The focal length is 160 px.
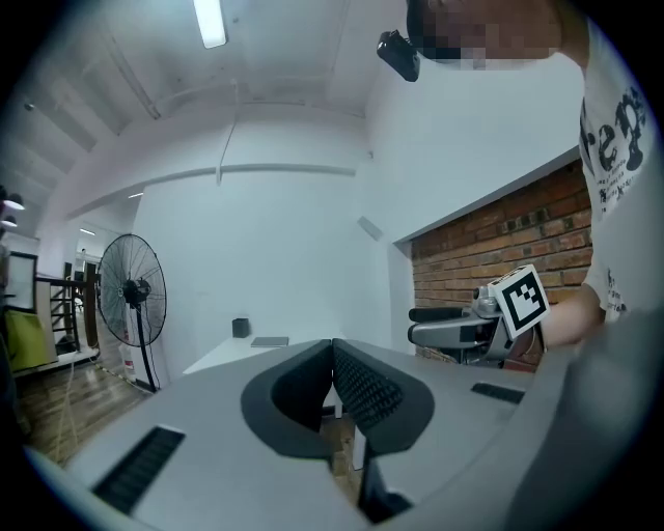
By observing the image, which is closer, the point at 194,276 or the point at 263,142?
the point at 194,276

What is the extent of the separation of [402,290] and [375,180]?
99.1 centimetres

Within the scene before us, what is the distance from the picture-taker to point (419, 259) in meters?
1.119

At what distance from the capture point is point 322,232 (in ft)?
4.242

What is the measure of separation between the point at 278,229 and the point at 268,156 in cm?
74.9

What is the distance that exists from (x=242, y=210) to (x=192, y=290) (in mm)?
805

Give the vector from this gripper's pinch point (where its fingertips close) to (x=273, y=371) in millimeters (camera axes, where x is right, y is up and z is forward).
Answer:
(-35, 4, -48)

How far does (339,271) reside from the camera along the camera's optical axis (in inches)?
50.21

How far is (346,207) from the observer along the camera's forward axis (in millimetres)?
1366

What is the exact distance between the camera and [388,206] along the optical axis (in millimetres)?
1231

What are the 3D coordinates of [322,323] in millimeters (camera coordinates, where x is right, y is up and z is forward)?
(-79, -459, 1194)

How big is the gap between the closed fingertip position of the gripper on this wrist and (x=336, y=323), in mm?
1179

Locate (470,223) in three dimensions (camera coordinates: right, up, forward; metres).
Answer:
(0.762, 0.230, 0.685)

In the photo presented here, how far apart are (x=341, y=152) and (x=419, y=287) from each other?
1453 millimetres

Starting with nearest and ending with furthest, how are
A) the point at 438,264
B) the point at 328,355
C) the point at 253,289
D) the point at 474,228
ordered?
the point at 328,355
the point at 474,228
the point at 438,264
the point at 253,289

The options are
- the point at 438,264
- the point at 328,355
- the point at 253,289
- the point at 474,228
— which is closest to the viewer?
the point at 328,355

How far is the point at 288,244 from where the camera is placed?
4.039 feet

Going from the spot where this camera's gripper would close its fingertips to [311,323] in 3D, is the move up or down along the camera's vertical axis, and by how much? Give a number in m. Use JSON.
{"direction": "down", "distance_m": 0.402}

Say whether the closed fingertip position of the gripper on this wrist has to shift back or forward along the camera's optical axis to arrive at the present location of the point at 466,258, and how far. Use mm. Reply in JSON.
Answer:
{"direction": "forward", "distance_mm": 615}

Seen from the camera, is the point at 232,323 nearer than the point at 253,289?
Yes

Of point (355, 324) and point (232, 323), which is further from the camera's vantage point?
point (355, 324)

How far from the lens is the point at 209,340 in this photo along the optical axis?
1.013 metres

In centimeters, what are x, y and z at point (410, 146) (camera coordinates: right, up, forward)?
(57.7, 87.7, 92.6)

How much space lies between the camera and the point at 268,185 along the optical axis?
126.6 cm

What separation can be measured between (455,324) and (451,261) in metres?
0.908

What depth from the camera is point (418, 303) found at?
44.19 inches

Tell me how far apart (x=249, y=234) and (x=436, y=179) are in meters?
1.384
